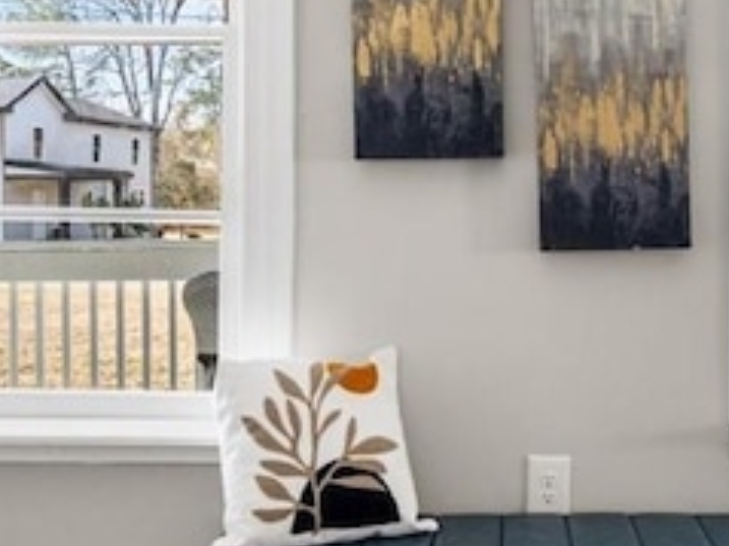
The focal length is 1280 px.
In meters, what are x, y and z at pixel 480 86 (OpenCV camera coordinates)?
(0.24, -0.38, 2.55)

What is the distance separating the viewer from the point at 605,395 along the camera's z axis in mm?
2627

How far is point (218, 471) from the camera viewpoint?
2.73 meters

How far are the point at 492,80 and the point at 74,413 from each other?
44.8 inches

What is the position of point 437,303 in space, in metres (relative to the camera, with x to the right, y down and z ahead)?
(0.15, 0.06, 2.65)

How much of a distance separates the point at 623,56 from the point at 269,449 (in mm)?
1044

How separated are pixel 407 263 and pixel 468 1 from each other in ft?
1.81

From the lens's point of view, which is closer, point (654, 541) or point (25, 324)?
point (654, 541)

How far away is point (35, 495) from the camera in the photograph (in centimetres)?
277

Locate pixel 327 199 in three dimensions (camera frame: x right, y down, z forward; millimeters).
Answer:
(-72, -153, 2659)

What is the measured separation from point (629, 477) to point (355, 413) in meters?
0.59

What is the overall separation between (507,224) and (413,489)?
22.3 inches

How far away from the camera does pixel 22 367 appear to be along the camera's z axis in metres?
2.84

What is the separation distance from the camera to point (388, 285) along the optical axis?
8.73 feet

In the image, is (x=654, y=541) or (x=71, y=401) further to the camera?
(x=71, y=401)

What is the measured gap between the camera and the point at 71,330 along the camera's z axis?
2.82 metres

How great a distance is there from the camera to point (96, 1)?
2762mm

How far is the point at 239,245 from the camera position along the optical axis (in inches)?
107

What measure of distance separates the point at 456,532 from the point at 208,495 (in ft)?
1.84

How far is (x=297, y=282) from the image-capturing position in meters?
2.68
